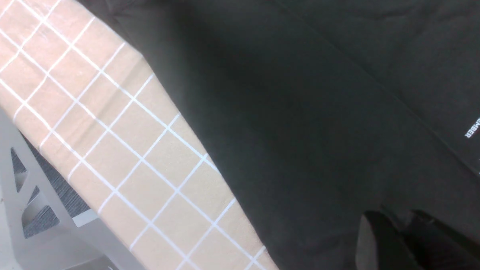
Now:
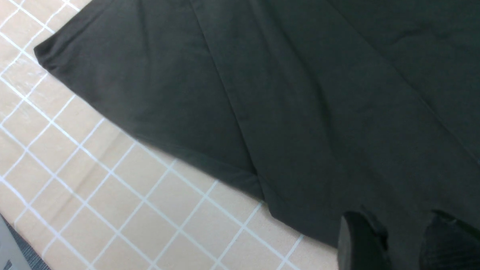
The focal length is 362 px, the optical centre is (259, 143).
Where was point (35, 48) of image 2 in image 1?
out of view
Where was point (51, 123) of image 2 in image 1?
[71, 47]
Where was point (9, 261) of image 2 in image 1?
[36, 186]
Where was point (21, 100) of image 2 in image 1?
[40, 22]
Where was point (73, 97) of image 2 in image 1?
[92, 19]
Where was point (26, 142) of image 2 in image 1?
[47, 66]
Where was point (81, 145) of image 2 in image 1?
[102, 70]
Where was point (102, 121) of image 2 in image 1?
[123, 45]
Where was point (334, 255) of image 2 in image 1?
hidden
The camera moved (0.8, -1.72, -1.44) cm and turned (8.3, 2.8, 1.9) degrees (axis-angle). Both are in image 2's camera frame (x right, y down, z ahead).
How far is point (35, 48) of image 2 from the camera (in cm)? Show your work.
Match in image 1: out of view, so can't triangulate
Depth by eye: about 43.6 cm
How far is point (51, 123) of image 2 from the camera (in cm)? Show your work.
Match in image 1: (71, 47)
Lens distortion: small
With the camera's turn undone = (71, 47) rotated by (-8.3, -2.8, -1.9) degrees = (51, 106)
Parallax in y = 106 - 123 = -17 px
Pixels from centre = 106 - 143 = -37 px
Depth = (focal length * move down - pixels from centre * move ahead) / parallax = (362 * (-1.72) - (-37) * (-1.44)) / (-17) = (-622.64 - 53.28) / (-17) = -675.92 / (-17) = 39.8 cm
